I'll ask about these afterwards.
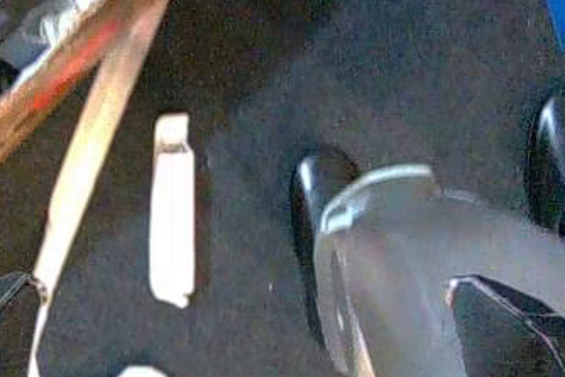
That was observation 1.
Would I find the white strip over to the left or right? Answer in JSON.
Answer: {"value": "left"}
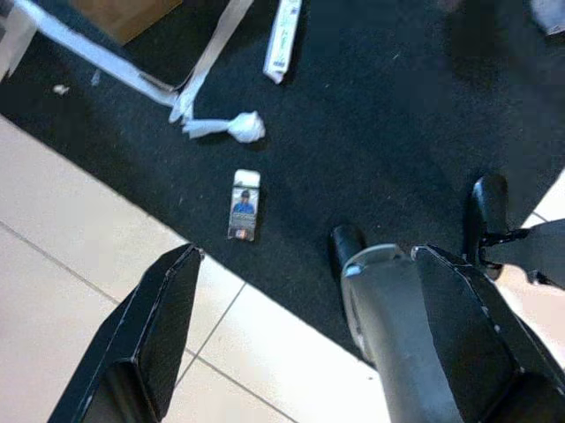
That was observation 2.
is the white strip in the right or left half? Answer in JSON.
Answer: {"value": "left"}
